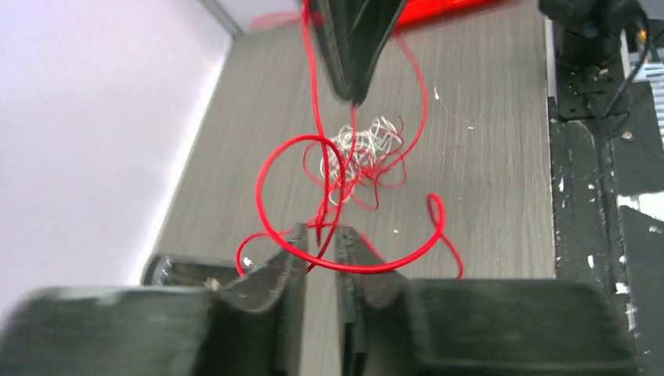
Find out if the surface at (442, 149) is farther than 10 inches from the camera
Yes.
Is the camera more than 9 inches away from the surface at (0, 239)?
Yes.
distance from camera to the surface at (611, 157)? (Unit: inches)
15.4
how far away is the surface at (273, 94) from the camera in this shot
(Unit: inches)
28.1
